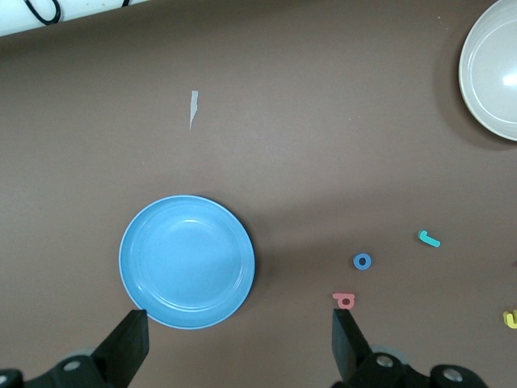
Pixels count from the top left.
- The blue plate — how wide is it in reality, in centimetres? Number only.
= 19.6
